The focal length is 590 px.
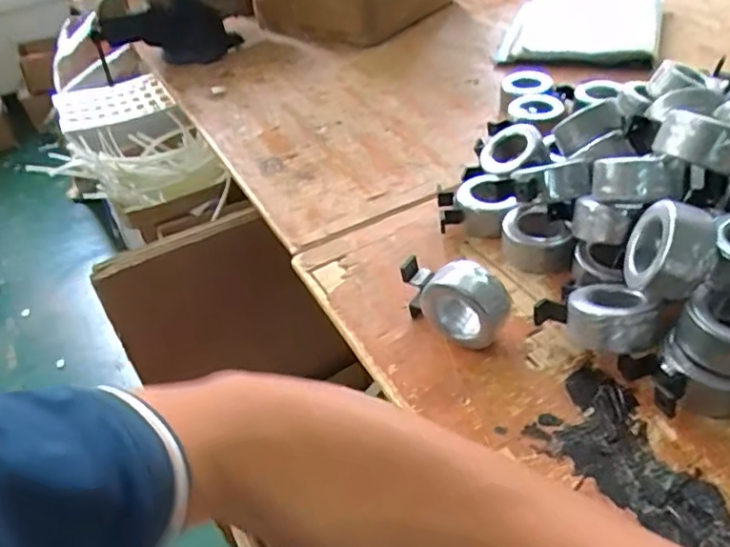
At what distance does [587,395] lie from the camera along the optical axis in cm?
46.6

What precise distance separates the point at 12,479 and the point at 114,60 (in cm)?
212.4

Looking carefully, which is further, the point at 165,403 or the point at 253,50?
the point at 253,50

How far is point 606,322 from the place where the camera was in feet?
1.525

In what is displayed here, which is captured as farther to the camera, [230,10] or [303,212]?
[230,10]

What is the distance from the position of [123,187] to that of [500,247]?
92.7cm

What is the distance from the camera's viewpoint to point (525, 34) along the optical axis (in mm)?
1028

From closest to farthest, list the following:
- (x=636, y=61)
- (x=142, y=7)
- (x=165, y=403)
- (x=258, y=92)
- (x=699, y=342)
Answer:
(x=165, y=403) → (x=699, y=342) → (x=636, y=61) → (x=258, y=92) → (x=142, y=7)

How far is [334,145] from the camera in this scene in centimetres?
84.1

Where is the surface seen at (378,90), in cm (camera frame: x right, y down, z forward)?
(2.3, -30.6, 99.0)

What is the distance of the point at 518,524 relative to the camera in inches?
7.92

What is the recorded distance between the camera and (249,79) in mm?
1056

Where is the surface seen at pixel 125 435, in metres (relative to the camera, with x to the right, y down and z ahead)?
(-0.093, 0.062, 0.229)

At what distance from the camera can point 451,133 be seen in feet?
2.754

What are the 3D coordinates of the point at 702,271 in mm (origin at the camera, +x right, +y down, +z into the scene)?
(241, -2, 423)

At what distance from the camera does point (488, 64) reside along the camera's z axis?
98.6 cm

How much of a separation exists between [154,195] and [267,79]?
0.422 meters

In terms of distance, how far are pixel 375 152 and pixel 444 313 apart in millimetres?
356

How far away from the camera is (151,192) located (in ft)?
4.308

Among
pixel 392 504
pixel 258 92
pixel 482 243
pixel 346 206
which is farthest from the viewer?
pixel 258 92

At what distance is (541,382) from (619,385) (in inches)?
2.35

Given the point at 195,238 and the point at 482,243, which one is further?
the point at 195,238

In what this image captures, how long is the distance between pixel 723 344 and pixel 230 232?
599 mm
